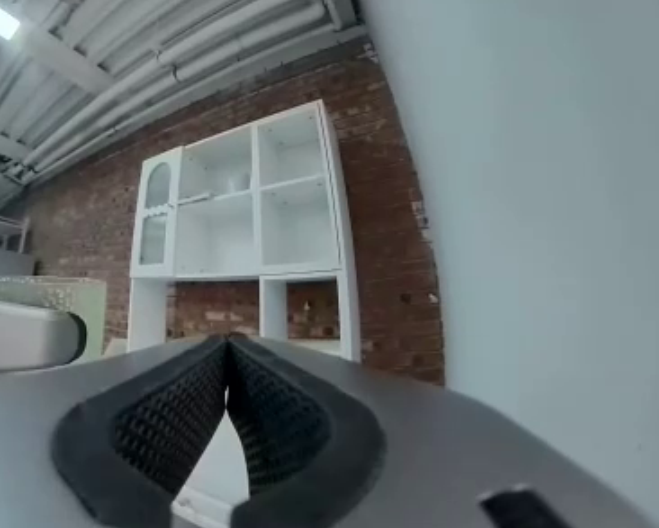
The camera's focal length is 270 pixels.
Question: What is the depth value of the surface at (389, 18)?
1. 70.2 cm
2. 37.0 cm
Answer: 1.

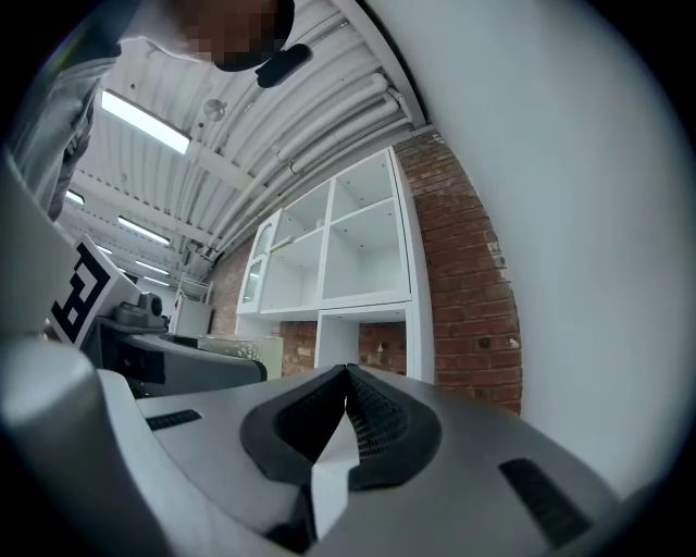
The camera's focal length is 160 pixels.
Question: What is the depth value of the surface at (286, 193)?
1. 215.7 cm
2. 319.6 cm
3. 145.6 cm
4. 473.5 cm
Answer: 3.

